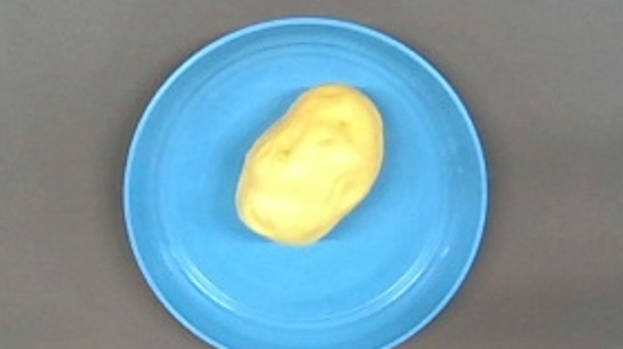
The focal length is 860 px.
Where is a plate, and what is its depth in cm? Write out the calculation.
Position in the image: (426, 267)
Edges: (123, 193), (488, 193)
Apparent size = 488 - 123 = 365 px
Physical size ≈ 20.4 cm
Distance = focal length * physical size / apparent size = 860 * 20.4 / 365 = 48.1 cm
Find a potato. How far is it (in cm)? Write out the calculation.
Position in the image: (312, 165)
Edges: (252, 230), (372, 104)
Apparent size = sqrt((372 - 252)^2 + (230 - 104)^2) = 174 px
Physical size ≈ 9.1 cm
Distance = focal length * physical size / apparent size = 860 * 9.1 / 174 = 45.0 cm
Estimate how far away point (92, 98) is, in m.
0.481
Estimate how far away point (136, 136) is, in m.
0.464
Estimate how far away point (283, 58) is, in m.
0.466
